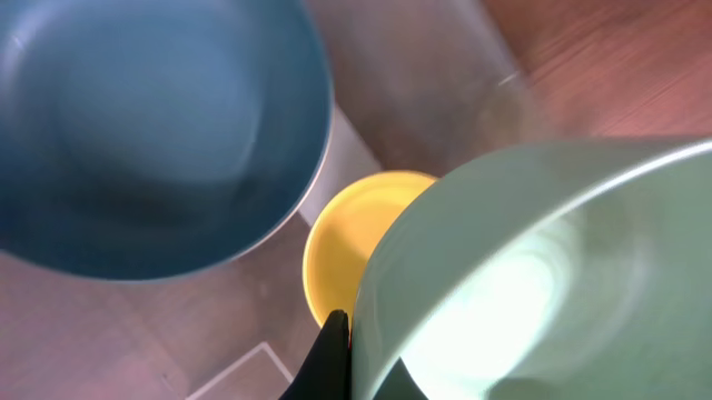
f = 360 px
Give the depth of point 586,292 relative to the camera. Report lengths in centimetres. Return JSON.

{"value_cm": 13.0}

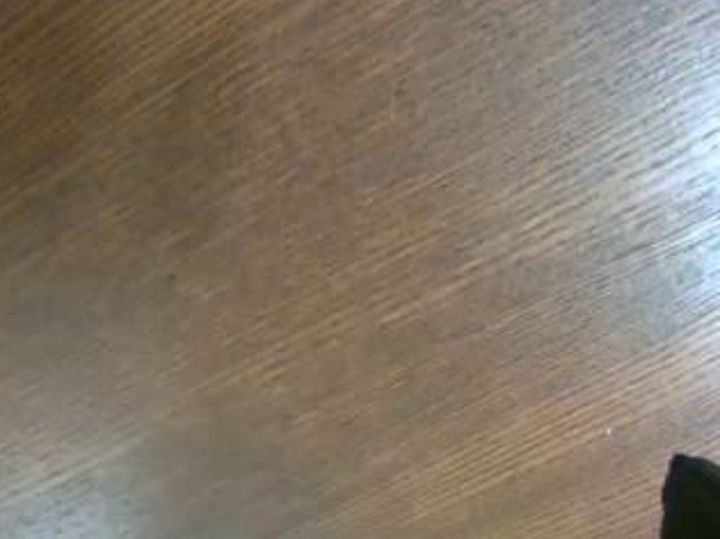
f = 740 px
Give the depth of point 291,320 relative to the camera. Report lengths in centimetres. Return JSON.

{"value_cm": 19.6}

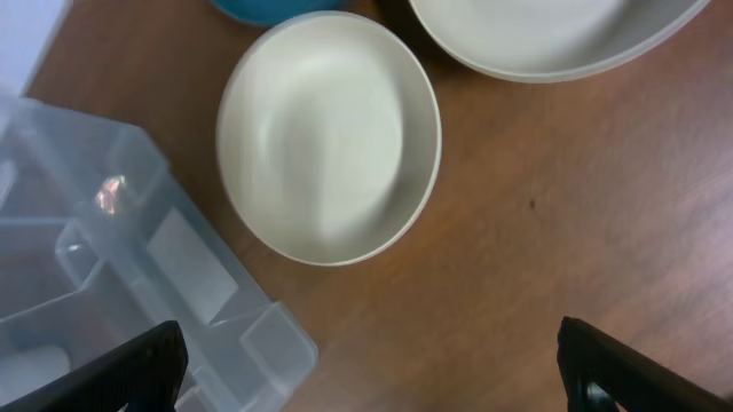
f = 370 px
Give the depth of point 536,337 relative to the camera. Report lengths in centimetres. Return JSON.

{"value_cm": 29.9}

